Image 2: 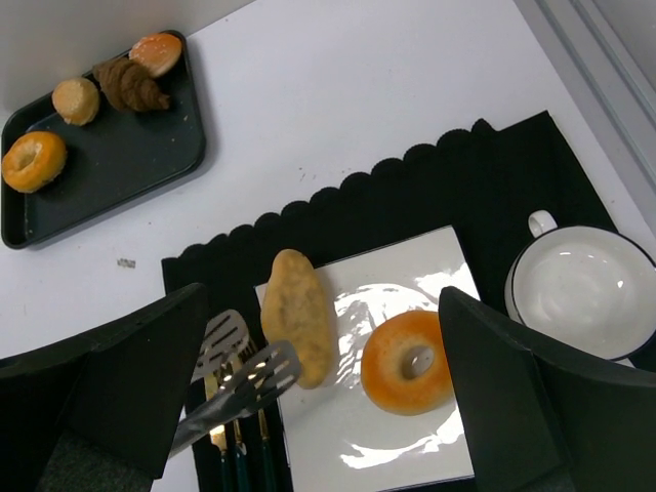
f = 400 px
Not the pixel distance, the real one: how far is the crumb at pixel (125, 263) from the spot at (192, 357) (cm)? 44.3 centimeters
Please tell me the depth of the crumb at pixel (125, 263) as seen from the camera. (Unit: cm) 51.7 centimeters
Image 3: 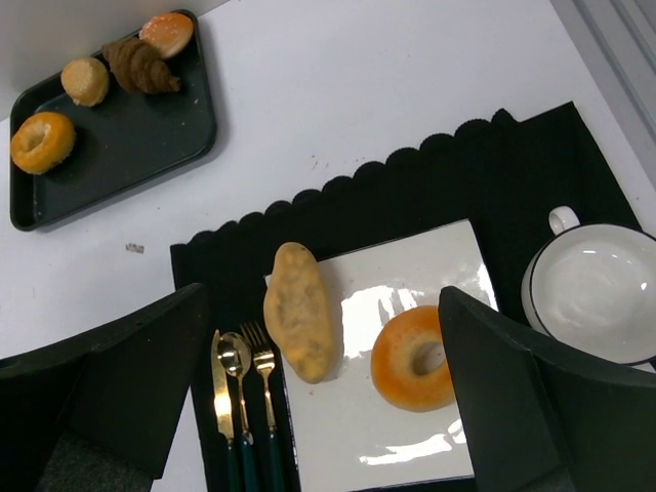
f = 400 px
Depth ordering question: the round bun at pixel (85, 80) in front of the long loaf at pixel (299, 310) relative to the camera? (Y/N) N
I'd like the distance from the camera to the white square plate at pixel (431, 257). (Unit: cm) 37.6 centimeters
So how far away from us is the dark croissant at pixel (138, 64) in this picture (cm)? 51.3 centimeters
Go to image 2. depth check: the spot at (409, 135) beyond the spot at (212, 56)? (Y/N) N
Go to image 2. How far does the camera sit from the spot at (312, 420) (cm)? 38.2 centimeters
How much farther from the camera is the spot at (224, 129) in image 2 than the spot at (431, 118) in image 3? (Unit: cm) 9.7 centimeters
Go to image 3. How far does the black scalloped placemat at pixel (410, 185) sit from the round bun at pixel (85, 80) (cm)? 48.4 centimeters
